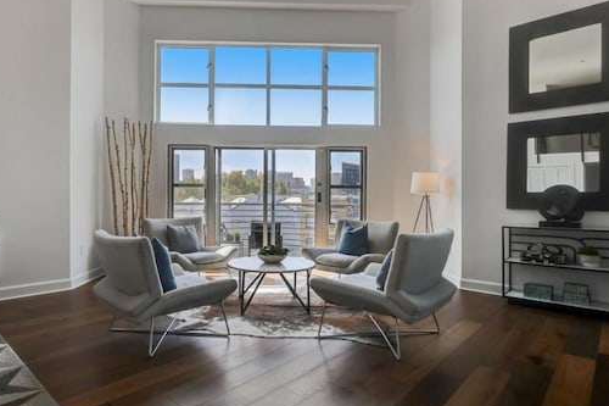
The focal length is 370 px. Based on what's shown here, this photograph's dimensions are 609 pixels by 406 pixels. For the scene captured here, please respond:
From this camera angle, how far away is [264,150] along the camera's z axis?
19.5 ft

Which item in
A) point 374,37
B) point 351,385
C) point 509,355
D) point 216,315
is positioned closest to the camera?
point 351,385

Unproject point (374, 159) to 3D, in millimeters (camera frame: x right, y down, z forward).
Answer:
(1097, -702, 6040)

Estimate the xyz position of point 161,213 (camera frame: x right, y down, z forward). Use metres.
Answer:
(-2.26, 0.17, 5.66)

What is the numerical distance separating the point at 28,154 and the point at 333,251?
3.68 m

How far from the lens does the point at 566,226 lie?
3906mm

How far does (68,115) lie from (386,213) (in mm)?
4614

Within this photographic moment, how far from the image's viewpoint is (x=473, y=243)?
4.67 meters

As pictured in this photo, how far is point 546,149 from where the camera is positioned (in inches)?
166

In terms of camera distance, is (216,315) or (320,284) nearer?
(320,284)

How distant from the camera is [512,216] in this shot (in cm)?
443

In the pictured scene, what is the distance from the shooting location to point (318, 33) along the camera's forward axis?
5.93 metres

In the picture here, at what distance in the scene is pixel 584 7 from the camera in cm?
402

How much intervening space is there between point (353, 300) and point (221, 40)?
475 centimetres

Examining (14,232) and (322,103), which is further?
(322,103)

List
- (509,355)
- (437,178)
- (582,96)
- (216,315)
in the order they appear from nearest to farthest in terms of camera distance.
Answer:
(509,355) → (216,315) → (582,96) → (437,178)

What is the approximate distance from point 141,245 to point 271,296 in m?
1.99

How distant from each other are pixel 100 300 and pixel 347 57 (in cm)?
516

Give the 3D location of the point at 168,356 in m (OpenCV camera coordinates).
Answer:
(-0.94, 1.06, 2.48)

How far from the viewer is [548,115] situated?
424 cm

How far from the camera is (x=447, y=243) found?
2.84 metres

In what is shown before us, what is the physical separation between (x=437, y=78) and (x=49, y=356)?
17.9 ft

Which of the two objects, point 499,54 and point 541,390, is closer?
point 541,390
